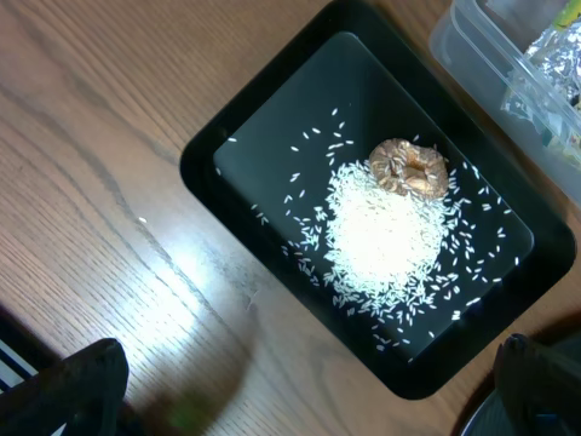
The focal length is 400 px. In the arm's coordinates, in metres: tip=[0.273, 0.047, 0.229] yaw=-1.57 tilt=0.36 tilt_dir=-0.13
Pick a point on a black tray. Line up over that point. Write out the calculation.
Black tray: at (349, 76)
Where the gripper would land: (297, 231)
Gap right in the image ≈ 0.041 m
Gap up in the image ≈ 0.126 m
Image right, in the arm's axes = (cos(yaw), sin(yaw)) = (cos(-1.57), sin(-1.57)) = (0.001, -1.000)
Image up, in the arm's axes = (-sin(yaw), cos(yaw)) = (1.000, 0.001)
Move = gap right · image right + gap up · image up = 0.041 · (0.001, -1.000) + 0.126 · (1.000, 0.001) = (0.126, -0.041) m
Target = tip + move = (0.273, 0.047) + (0.126, -0.041) = (0.399, 0.006) m
Distance to move = √(0.126² + (-0.041)²) = 0.133 m
Already lined up (within 0.02 m)? 0.133 ≥ 0.02, so no
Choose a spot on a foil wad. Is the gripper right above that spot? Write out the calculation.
Foil wad: at (561, 53)
Where the gripper would land: (297, 231)
Gap right in the image ≈ 0.199 m
Gap up in the image ≈ 0.140 m
Image right, in the arm's axes = (cos(yaw), sin(yaw)) = (cos(-1.57), sin(-1.57)) = (0.001, -1.000)
Image up, in the arm's axes = (-sin(yaw), cos(yaw)) = (1.000, 0.001)
Move = gap right · image right + gap up · image up = 0.199 · (0.001, -1.000) + 0.140 · (1.000, 0.001) = (0.140, -0.199) m
Target = tip + move = (0.273, 0.047) + (0.140, -0.199) = (0.413, -0.152) m
Distance to move = √(0.140² + (-0.199)²) = 0.243 m
Lined up (within 0.02 m)? 0.243 ≥ 0.02, so no
